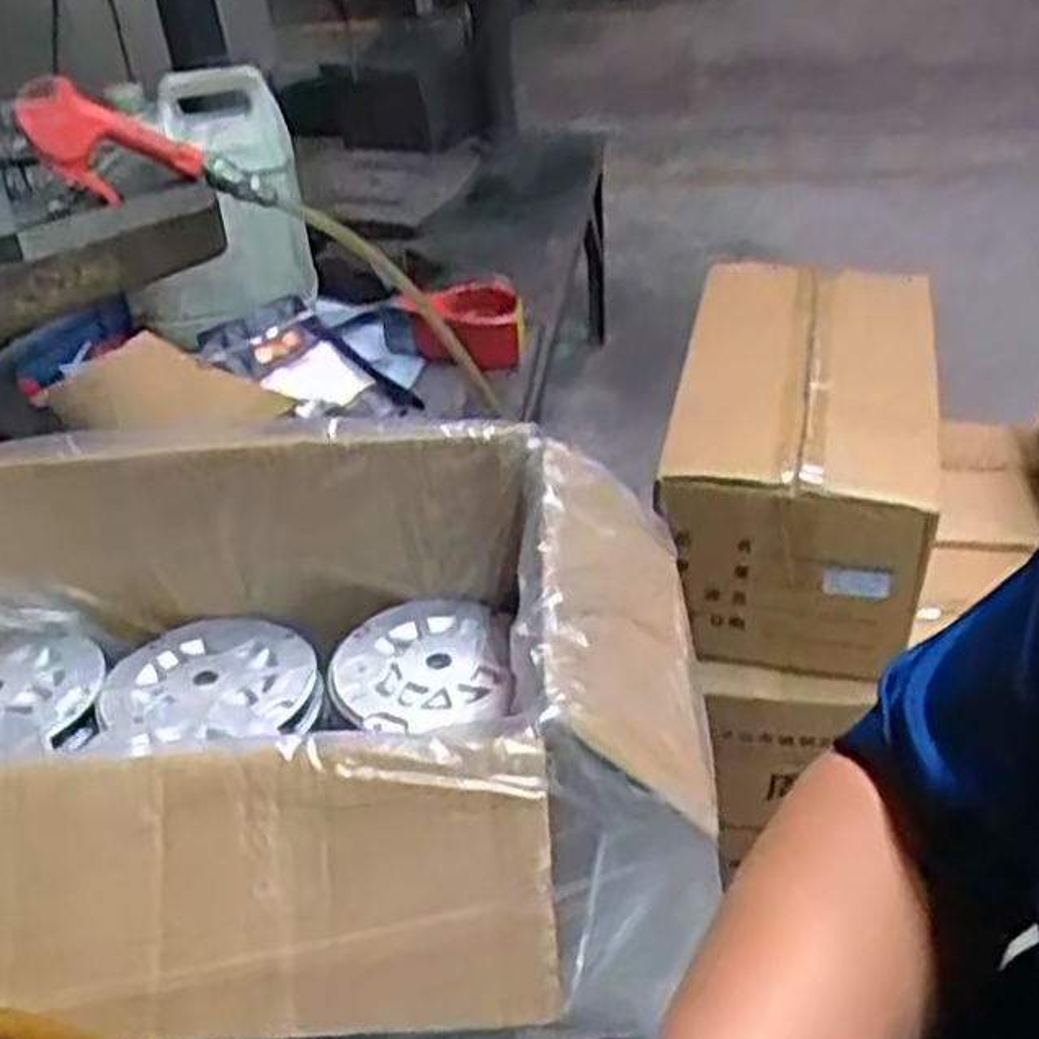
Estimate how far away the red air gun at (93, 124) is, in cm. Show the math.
Opposite edges: (25, 86), (199, 178)
True span ≈ 13.7 cm
Span in pixels = √((199 − 25)² + (178 − 86)²) = 197 px
Focal length ≈ 1190 px
Depth = focal length × true span ÷ span in pixels = 1190 × 13.7 ÷ 197 = 82.8 cm
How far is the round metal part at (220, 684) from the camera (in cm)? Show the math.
Opposite edges: (96, 700), (321, 674)
True span ≈ 14.6 cm
Span in pixels = √((321 − 96)² + (700 − 674)²) = 226 px
Depth = focal length × true span ÷ span in pixels = 1190 × 14.6 ÷ 226 = 76.9 cm
